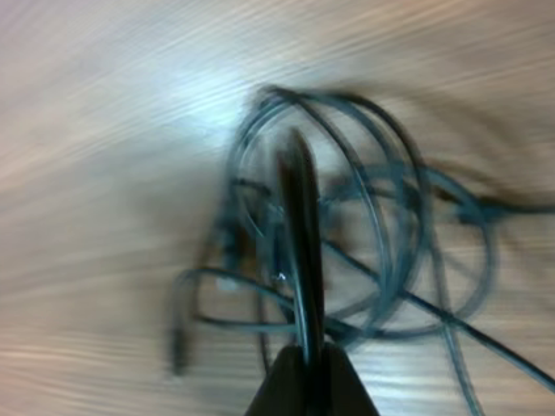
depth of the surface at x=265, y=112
The depth is 8.1 in.
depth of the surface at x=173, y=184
The depth is 9.9 in.
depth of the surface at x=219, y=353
The depth is 10.0 in.
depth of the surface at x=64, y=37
The depth is 11.1 in.
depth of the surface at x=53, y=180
The depth is 12.6 in.
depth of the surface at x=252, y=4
The depth is 7.8 in.
